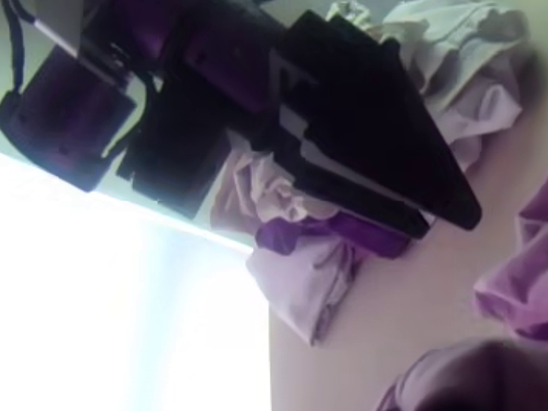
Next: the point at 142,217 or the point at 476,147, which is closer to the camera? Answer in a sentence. The nearer to the camera, of the point at 142,217 and the point at 476,147, is the point at 476,147.
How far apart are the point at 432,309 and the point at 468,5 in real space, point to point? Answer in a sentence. The distance of the point at 432,309 from the point at 468,5 is about 25.5 cm.
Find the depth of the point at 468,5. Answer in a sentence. The distance between the lens and the point at 468,5 is 40.6 cm.
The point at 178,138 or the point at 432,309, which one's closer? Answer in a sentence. Comparing how far the point at 432,309 and the point at 178,138 are from the camera, the nearer is the point at 178,138.
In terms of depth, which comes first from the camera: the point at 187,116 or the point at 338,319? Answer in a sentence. Of the point at 187,116 and the point at 338,319, the shallower in depth is the point at 187,116.
